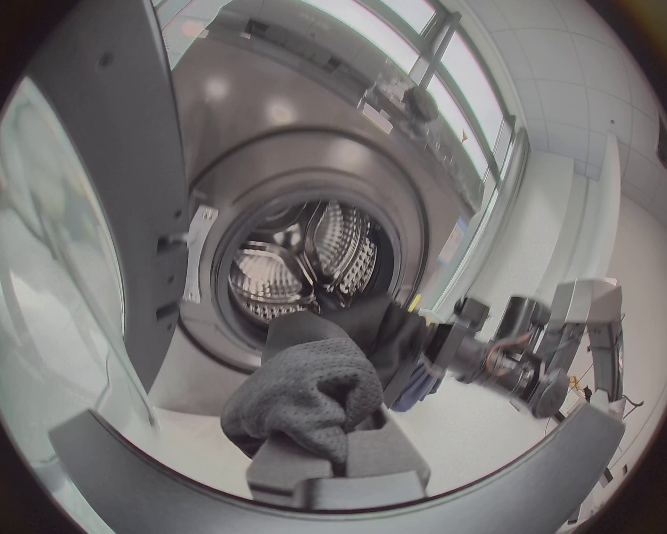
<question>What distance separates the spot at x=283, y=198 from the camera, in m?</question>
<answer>Looks like 0.199 m.</answer>
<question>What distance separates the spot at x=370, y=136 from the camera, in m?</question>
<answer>Looks like 0.200 m.</answer>
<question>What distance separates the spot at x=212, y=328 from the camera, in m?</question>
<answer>Looks like 0.239 m.</answer>
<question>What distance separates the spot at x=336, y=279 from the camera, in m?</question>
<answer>Looks like 0.653 m.</answer>
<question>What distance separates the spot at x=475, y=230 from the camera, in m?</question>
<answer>Looks like 1.700 m.</answer>
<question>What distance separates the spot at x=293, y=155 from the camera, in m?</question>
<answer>Looks like 0.186 m.</answer>
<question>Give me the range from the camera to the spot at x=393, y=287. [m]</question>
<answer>The depth is 0.348 m.</answer>
